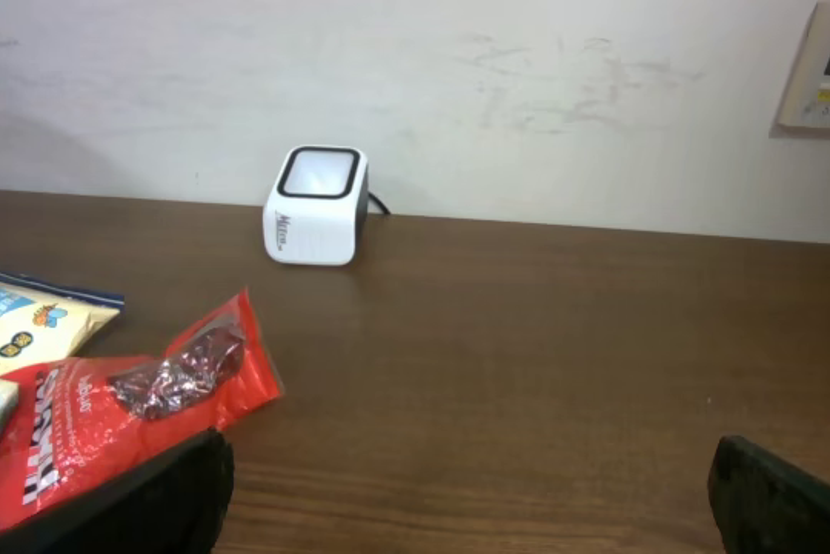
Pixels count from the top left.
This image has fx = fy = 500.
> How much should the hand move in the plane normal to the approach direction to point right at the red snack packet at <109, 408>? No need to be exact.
left by 20 centimeters and down by 11 centimeters
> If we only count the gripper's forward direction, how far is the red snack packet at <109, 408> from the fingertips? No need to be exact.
roughly 14 centimeters
